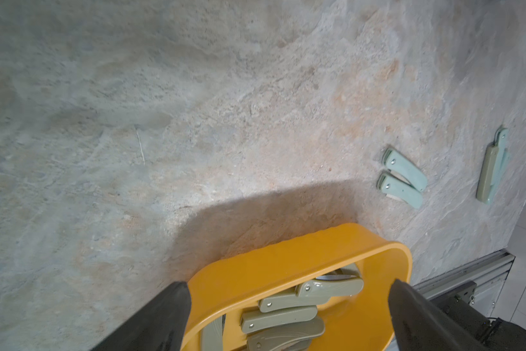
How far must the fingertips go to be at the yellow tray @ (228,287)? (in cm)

8.7 cm

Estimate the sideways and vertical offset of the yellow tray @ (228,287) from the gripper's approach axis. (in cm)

left 4.6 cm / down 6.0 cm

